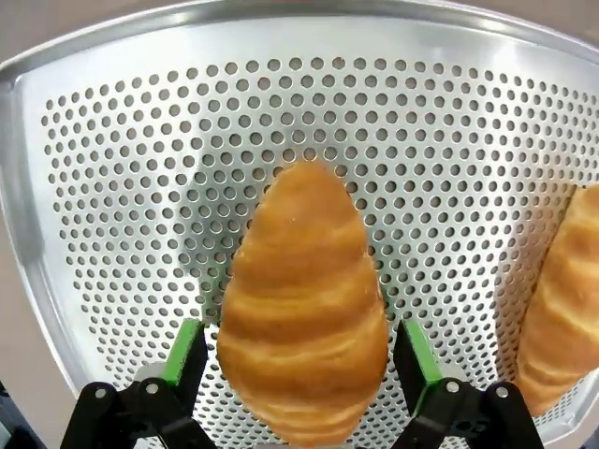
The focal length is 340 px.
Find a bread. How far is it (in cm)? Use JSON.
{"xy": [302, 341], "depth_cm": 11.1}
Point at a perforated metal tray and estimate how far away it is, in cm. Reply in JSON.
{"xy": [151, 123], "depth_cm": 12.4}
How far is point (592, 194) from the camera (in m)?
0.118
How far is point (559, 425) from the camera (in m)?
0.209
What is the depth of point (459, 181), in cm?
13.5
